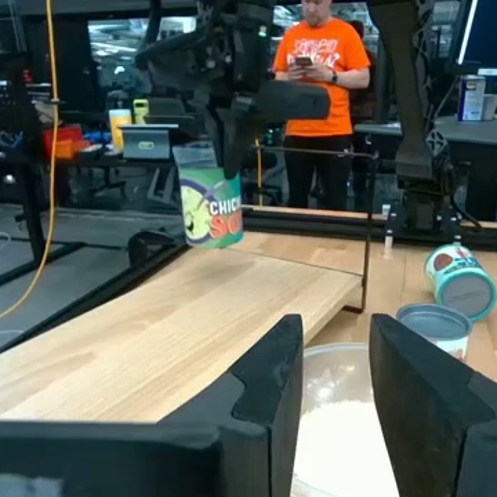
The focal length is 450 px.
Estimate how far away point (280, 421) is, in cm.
6.6
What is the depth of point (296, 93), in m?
0.363
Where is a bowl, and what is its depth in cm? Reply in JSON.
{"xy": [338, 392], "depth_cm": 36.1}
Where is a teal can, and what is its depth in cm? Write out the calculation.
Pixel: (464, 285)
Edges: (434, 250), (483, 317)
Apparent span = √((483 - 434)² + (317 - 250)²) = 83 px
True span ≈ 9.7 cm
Distance = focal length · true span / apparent span = 450 · 9.7 / 83 = 52.6 cm
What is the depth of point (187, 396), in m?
0.306
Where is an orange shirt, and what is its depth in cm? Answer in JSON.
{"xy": [330, 43], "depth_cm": 223.9}
